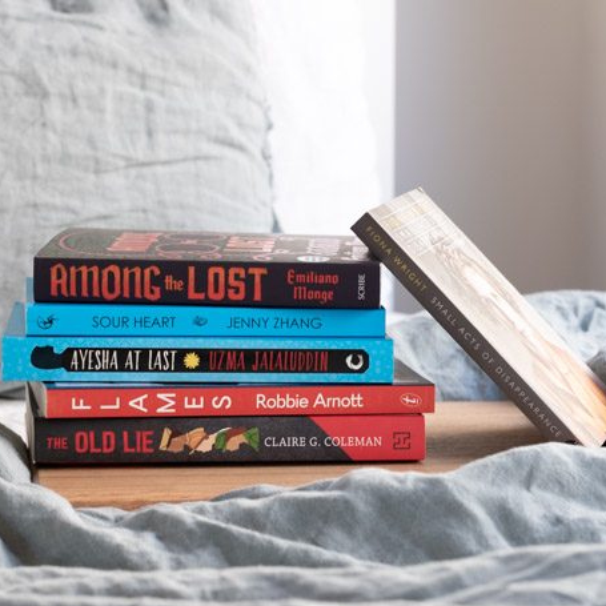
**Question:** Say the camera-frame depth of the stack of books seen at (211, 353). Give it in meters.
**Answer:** 1.29m

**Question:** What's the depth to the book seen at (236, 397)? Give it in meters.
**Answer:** 1.29m

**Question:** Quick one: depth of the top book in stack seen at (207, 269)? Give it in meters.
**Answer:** 1.28m

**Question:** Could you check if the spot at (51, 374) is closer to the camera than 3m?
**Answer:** yes

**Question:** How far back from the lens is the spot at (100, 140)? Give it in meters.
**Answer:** 1.69m

